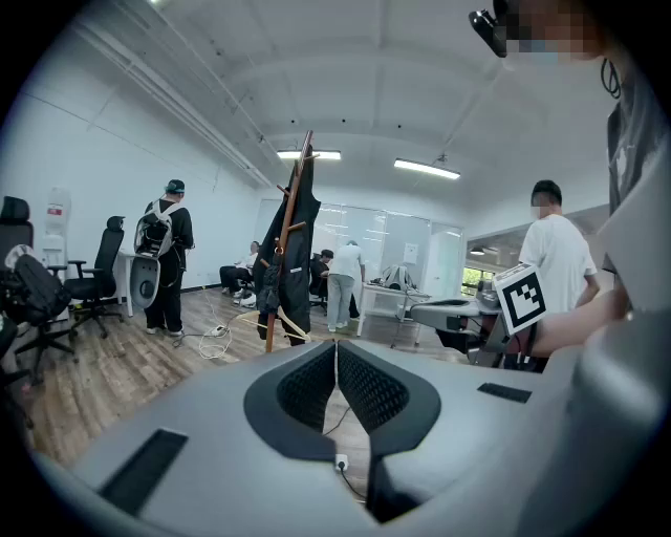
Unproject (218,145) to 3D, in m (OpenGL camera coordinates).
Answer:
(-2.116, 2.193, -2.020)

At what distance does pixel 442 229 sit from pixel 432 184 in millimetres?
1223

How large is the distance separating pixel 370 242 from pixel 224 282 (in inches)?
136.91

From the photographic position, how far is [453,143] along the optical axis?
7.517ft

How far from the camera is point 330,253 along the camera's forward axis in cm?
323.6

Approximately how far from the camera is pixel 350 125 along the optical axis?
2588 mm

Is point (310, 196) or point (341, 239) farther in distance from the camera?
point (341, 239)

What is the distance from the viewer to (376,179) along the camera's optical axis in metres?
3.68

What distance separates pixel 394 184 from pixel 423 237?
1.54 meters

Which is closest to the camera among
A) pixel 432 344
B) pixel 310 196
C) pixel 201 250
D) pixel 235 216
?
pixel 310 196

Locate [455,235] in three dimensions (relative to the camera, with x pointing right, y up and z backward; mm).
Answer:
(3110, 830, -3531)

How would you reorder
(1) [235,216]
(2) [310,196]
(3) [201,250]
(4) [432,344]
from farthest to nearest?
(1) [235,216], (3) [201,250], (4) [432,344], (2) [310,196]

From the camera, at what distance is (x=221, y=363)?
111.8cm

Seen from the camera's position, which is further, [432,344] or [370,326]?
[370,326]

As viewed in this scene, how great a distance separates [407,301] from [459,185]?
3507mm

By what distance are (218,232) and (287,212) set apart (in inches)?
131.18

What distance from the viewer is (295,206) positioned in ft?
2.58

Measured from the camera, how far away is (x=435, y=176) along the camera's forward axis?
343.4cm

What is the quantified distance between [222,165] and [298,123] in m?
1.86

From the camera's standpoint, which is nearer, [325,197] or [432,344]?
[432,344]

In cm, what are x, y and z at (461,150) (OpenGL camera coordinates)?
(261.9, 244.4, -233.3)

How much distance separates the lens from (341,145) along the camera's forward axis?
3088 millimetres

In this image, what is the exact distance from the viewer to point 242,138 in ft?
8.45
